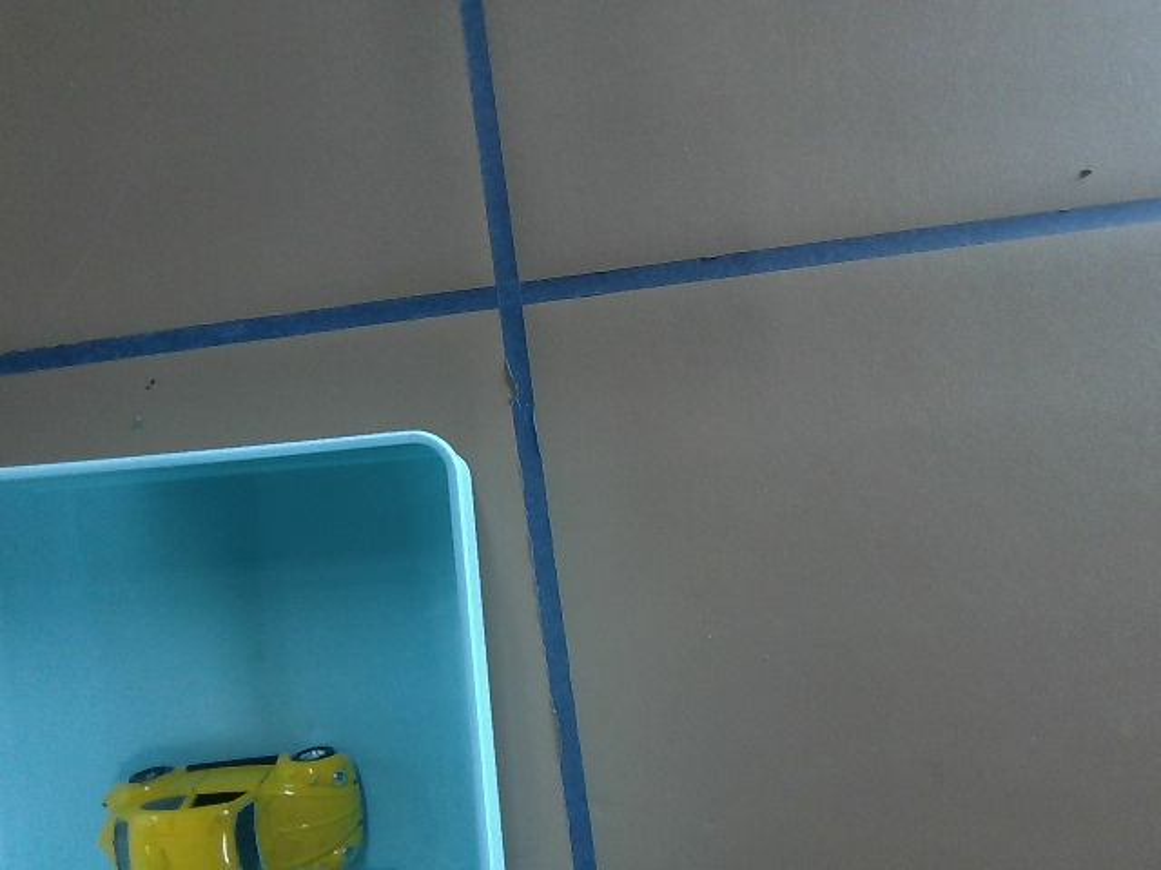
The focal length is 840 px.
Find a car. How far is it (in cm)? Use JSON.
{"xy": [267, 811], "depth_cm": 34.2}
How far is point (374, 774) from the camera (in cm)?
36.9
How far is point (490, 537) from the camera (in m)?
0.371
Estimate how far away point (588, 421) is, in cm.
37.2
